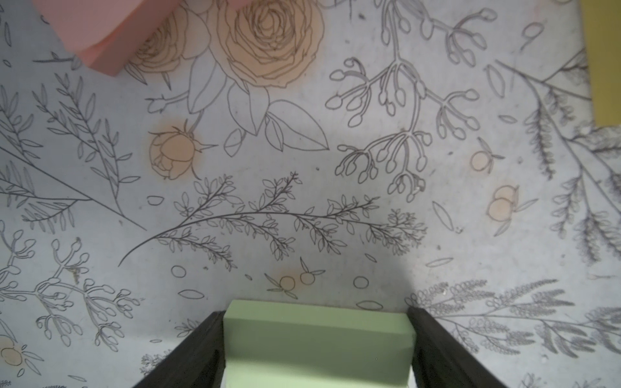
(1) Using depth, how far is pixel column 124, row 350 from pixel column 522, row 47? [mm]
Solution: 200
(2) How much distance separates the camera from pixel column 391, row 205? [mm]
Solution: 85
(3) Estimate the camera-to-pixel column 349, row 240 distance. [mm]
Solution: 88
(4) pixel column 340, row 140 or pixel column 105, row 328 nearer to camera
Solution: pixel column 340, row 140
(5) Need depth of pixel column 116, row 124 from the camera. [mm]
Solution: 83
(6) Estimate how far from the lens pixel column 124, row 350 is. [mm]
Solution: 105
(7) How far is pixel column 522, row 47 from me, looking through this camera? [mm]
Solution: 71
